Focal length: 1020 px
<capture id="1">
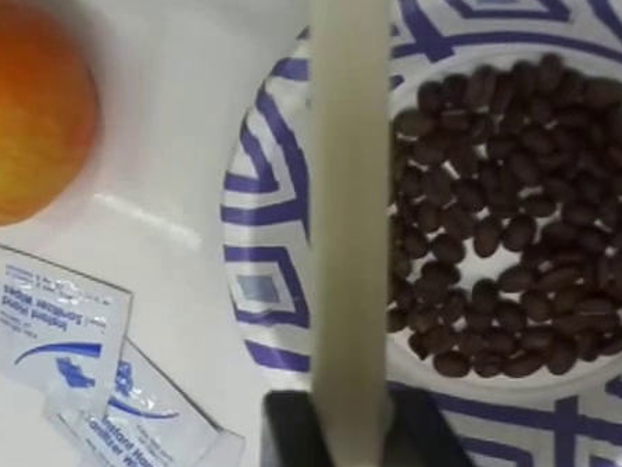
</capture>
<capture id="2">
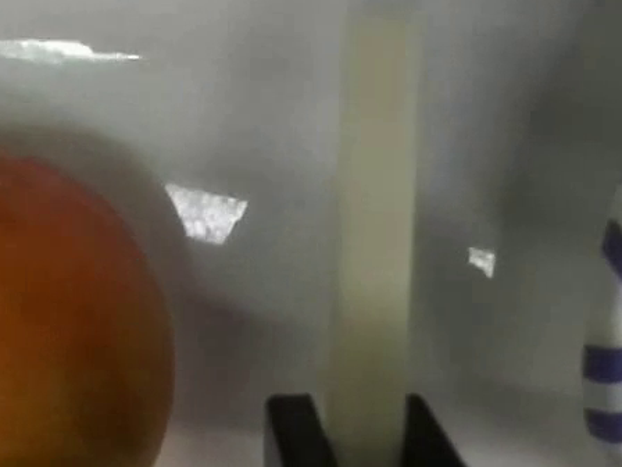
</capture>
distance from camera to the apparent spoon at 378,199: 158mm.
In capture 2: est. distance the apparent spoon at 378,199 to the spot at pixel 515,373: 53mm.
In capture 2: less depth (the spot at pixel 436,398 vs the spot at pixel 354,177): The spot at pixel 354,177.
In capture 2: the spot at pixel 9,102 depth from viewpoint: 181mm.
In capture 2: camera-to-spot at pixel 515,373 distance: 192mm.
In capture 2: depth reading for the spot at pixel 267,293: 188mm.
